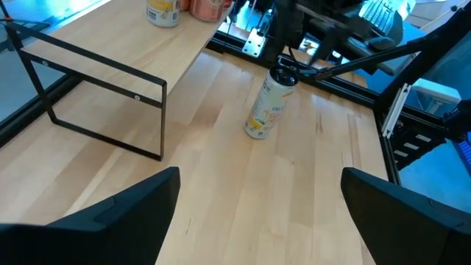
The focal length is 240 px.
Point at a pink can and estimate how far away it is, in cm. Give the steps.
Location: (211, 14)
Opposite edges: (190, 11), (222, 11)
Size in pixels = 222 - 190 = 32 px
Real size ≈ 6.5 cm
Distance from the camera = focal length × real size / size in pixels = 240 × 6.5 / 32 = 48.8 cm
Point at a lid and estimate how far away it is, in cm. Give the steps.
Location: (282, 73)
Opposite edges: (270, 68), (296, 82)
Size in pixels = √((296 - 270)² + (82 - 68)²) = 30 px
Real size ≈ 5.2 cm
Distance from the camera = focal length × real size / size in pixels = 240 × 5.2 / 30 = 41.6 cm
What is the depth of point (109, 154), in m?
0.409
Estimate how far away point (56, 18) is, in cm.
189.9
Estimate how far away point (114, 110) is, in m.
0.468
